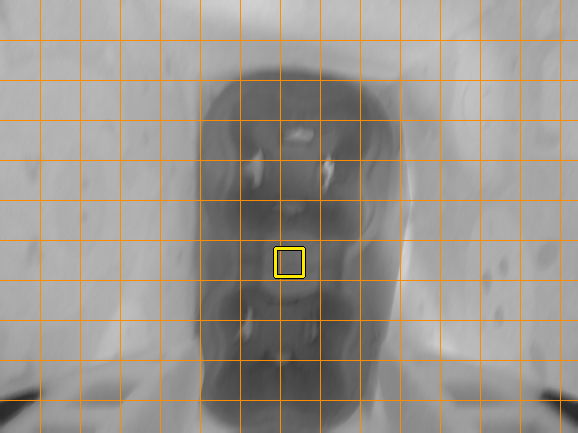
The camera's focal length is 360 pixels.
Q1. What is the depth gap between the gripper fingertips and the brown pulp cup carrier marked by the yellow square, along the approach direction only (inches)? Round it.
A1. about 4 inches

